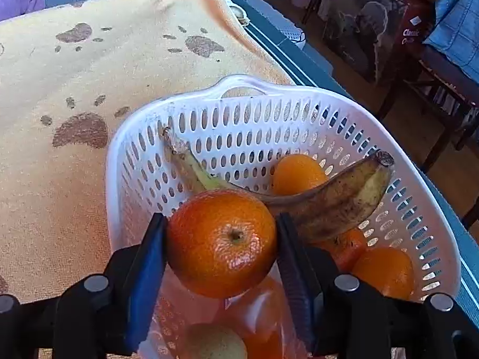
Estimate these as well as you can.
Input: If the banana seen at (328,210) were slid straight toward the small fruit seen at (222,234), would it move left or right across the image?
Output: Left
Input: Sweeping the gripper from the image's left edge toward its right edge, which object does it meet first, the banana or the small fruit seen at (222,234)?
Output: The small fruit
